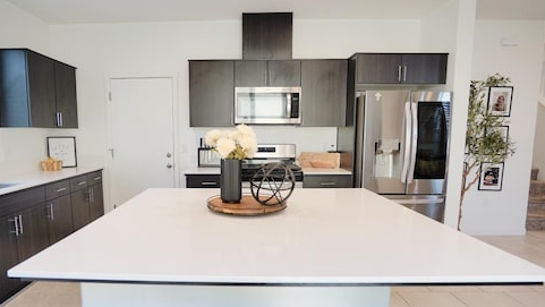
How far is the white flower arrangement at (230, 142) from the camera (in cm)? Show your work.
Opposite edges: (205, 142), (257, 142)
Physical span: about 27.3 cm
Apparent span = 257 - 205 = 52 px
Focal length: about 330 px
Depth = focal length * physical span / apparent span = 330 * 27.3 / 52 = 173.2 cm
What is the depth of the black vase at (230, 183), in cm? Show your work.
Opposite edges: (230, 158), (230, 203)
Physical span: about 24.6 cm
Apparent span = 203 - 158 = 45 px
Depth = focal length * physical span / apparent span = 330 * 24.6 / 45 = 180.4 cm
